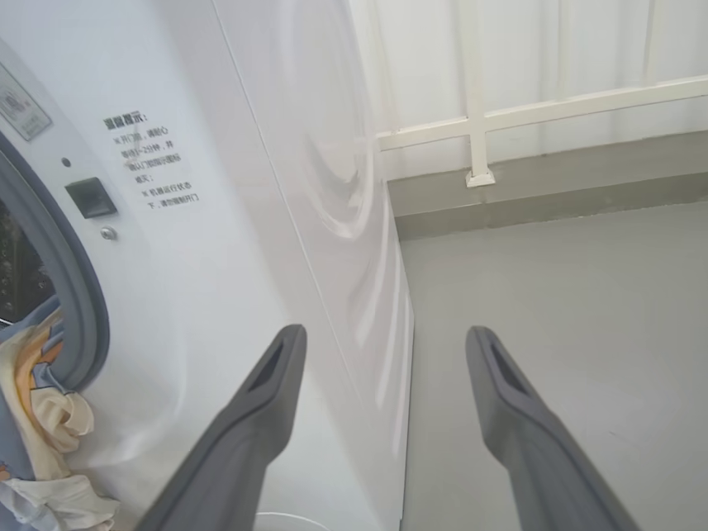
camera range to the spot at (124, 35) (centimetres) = 16.5
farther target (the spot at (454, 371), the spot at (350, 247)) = spot at (454, 371)
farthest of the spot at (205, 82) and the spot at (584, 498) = spot at (205, 82)
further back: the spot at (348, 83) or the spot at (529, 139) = spot at (529, 139)
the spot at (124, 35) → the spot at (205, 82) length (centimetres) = 3.4
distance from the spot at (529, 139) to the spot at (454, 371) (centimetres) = 71.6
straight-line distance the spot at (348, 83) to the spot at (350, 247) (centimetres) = 18.4
